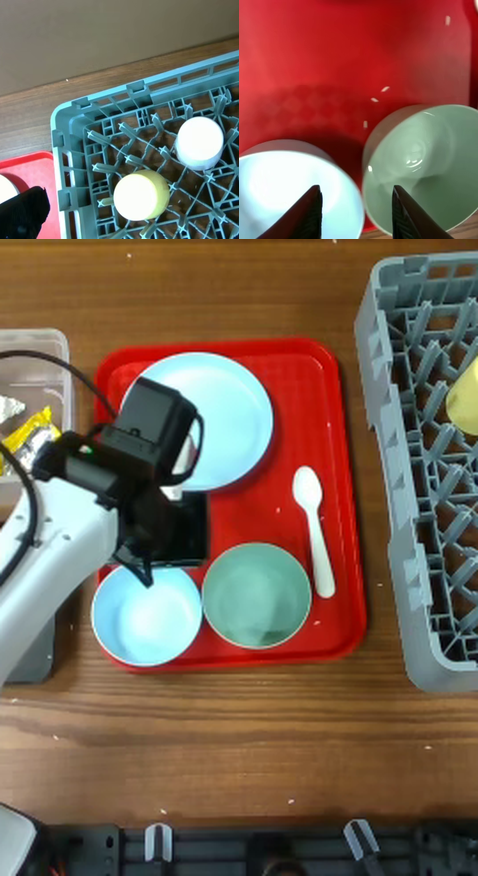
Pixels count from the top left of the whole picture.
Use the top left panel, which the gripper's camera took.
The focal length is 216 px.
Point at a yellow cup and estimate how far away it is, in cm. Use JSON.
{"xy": [140, 194], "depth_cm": 27.0}
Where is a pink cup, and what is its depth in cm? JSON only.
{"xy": [198, 143], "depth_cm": 27.4}
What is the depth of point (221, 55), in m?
0.327
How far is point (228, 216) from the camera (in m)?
0.336
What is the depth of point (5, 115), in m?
0.496
